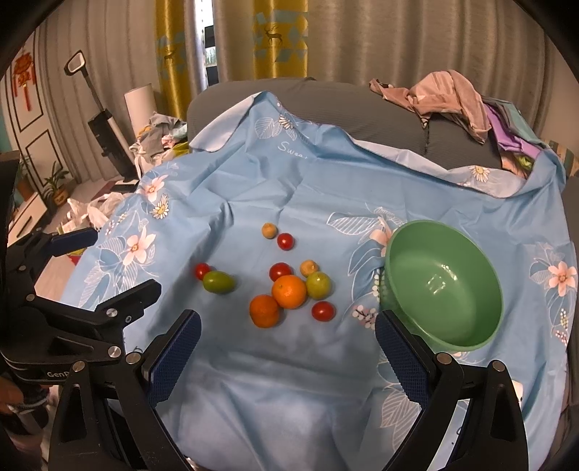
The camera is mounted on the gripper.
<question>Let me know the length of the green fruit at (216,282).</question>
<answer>~4.7 cm</answer>
